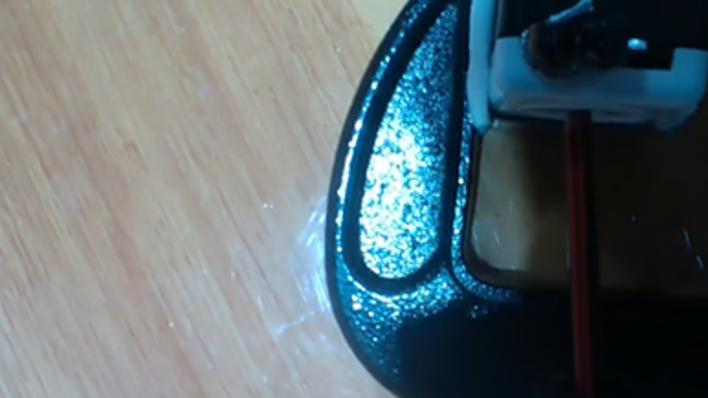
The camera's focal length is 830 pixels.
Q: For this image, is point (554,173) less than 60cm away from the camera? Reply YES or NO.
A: YES.
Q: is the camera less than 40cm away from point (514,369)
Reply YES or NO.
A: YES.
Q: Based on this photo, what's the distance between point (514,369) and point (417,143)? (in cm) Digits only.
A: 7.2
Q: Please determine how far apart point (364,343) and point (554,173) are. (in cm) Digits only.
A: 7.8
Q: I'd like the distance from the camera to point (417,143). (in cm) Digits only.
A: 24.3
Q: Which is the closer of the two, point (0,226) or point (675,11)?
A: point (675,11)
